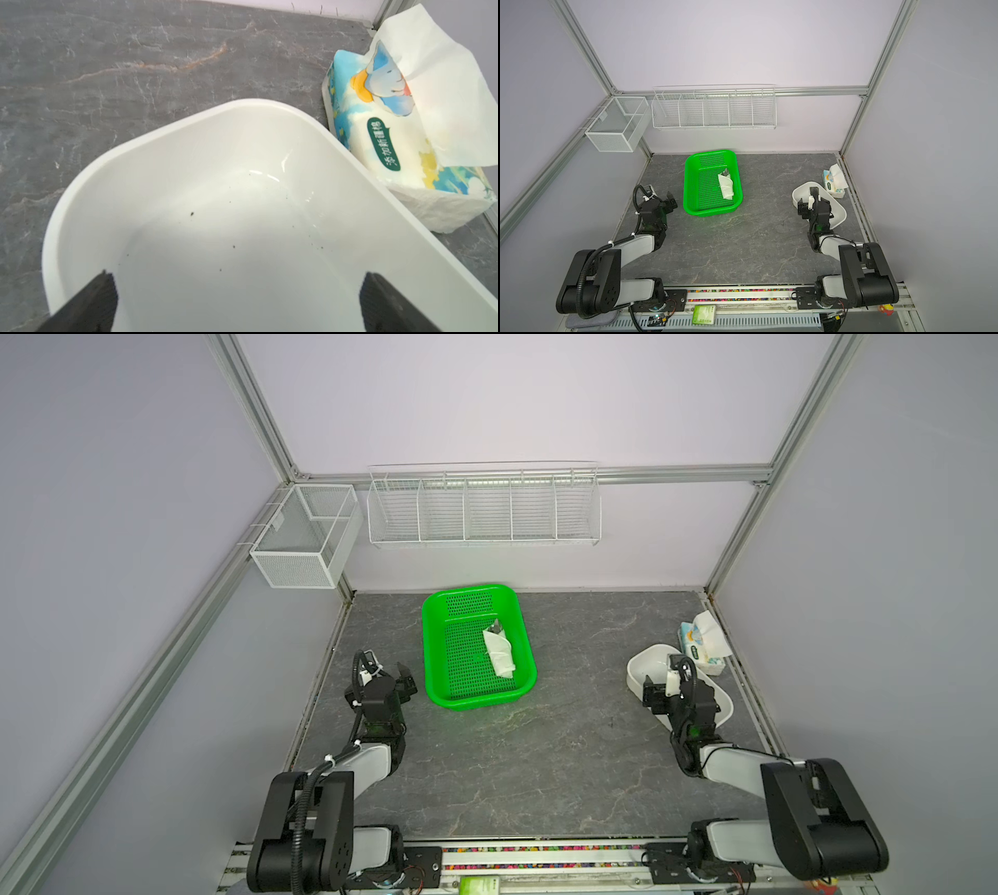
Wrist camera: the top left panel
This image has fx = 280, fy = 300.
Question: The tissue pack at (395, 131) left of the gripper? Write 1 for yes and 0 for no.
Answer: 0

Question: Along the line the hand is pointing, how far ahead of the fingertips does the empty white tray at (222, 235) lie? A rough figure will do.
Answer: Approximately 0.08 m.

